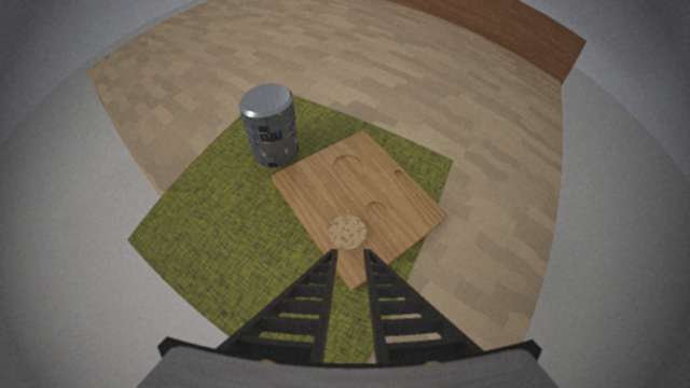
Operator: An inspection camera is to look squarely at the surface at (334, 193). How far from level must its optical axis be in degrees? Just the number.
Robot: 90
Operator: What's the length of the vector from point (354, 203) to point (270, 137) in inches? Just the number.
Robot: 5.6
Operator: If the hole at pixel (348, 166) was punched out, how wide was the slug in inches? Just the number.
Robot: 1.8
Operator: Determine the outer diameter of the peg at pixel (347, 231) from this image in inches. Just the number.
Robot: 1.8
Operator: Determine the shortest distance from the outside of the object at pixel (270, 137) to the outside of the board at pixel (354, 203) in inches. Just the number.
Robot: 0.5
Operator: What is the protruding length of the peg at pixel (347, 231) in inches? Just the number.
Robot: 0.3
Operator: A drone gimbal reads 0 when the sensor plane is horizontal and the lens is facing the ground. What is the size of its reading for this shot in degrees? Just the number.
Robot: 32
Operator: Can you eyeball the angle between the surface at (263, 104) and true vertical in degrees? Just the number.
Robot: 90
